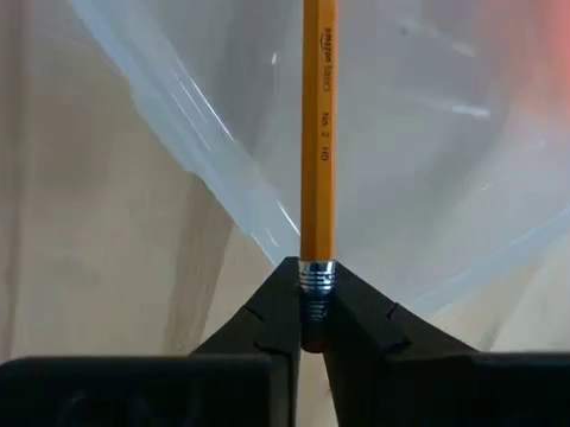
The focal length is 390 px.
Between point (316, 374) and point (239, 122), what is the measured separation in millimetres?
136

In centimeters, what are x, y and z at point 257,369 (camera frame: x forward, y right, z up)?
(3.5, -0.3, -1.4)

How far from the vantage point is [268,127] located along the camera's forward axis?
0.137m

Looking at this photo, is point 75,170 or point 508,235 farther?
point 508,235

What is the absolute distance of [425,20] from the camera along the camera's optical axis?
0.444 ft

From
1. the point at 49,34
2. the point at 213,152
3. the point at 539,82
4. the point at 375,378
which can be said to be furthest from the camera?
the point at 539,82

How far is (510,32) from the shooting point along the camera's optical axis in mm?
146

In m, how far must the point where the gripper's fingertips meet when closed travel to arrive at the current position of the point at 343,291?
0.025

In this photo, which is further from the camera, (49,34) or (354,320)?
(49,34)

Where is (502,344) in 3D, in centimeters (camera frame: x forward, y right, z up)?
(23.7, 13.3, -8.0)

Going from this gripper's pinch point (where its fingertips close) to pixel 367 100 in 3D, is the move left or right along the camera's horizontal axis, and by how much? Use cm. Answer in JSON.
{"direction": "right", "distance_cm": 2.1}

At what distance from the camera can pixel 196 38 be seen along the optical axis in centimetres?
11.9

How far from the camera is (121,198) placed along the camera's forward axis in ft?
0.439

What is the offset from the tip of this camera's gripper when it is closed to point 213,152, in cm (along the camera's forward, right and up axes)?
(2.6, -3.4, 4.0)

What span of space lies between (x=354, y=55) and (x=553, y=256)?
0.167 m

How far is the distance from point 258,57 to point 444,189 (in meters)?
0.099

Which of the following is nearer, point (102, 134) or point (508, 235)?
point (102, 134)

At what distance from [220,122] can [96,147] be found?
4.1 centimetres

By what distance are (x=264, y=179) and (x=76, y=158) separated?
6.4cm

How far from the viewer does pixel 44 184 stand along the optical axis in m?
0.125

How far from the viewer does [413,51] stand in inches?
5.48

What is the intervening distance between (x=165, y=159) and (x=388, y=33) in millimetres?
89

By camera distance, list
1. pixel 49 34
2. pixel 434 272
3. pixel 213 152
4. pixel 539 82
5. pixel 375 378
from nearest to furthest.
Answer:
pixel 375 378 < pixel 49 34 < pixel 213 152 < pixel 539 82 < pixel 434 272

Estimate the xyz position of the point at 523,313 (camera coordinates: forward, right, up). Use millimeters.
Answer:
(228, 140, -59)

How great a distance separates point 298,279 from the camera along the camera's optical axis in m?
0.090

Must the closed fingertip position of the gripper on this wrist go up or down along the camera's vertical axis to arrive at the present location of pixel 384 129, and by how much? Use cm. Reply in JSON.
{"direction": "up", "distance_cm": 5.1}

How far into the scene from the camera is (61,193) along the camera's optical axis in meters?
0.127
